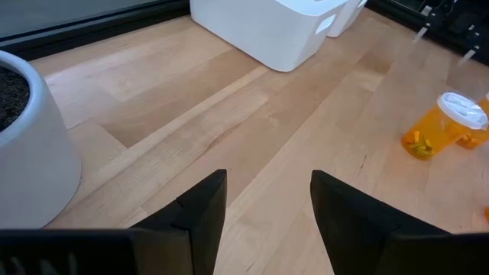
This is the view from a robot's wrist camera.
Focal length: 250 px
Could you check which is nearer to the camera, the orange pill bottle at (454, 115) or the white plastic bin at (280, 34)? the orange pill bottle
